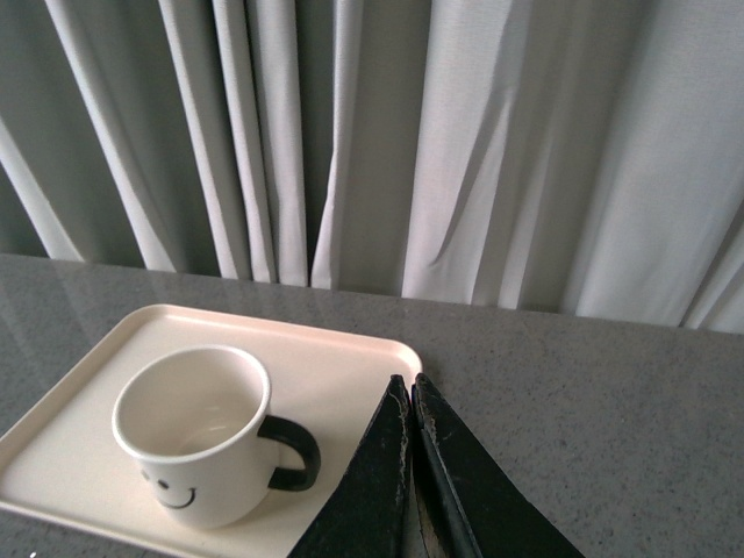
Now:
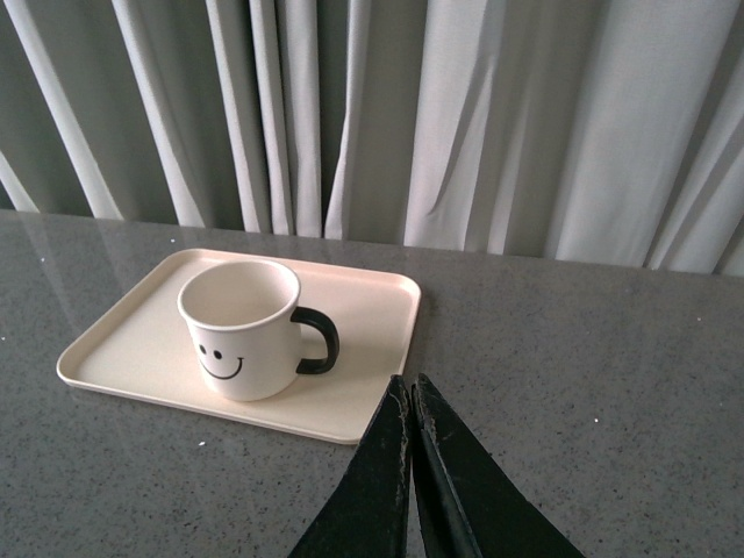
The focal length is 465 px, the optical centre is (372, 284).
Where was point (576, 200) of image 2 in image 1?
[603, 251]
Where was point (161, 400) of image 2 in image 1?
[95, 532]
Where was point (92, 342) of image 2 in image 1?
[23, 436]
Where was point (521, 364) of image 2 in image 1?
[545, 466]
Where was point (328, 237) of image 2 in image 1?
[315, 286]
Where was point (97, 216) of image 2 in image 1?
[53, 257]
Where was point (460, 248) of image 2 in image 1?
[468, 301]
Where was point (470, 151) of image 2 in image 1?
[480, 198]
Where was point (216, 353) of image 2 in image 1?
[162, 484]
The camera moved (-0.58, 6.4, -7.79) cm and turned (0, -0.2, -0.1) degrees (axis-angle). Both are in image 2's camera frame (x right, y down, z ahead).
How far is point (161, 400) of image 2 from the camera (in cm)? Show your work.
In image 1: (95, 532)
Lens distortion: small
Without the rotation = (95, 532) rotated by (0, 0.2, 0.1) degrees = (97, 531)
Parallax in y = 531 - 400 = 131 px
Pixels from centre = 531 - 284 = 247 px
Depth = (focal length · move down - pixels from centre · move ahead) / parallax = (465 · 6.4 - 247 · (-7.79)) / 131 = (2976 - (-1924.13)) / 131 = 4900.13 / 131 = 37.4 cm
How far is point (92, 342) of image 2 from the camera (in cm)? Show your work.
In image 1: (23, 436)
Lens distortion: small
Without the rotation = (23, 436) rotated by (0, 0.2, 0.1) degrees = (25, 435)
Parallax in y = 435 - 342 = 93 px
Pixels from centre = 435 - 284 = 151 px
Depth = (focal length · move down - pixels from centre · move ahead) / parallax = (465 · 6.4 - 151 · (-7.79)) / 93 = (2976 - (-1176.29)) / 93 = 4152.29 / 93 = 44.6 cm
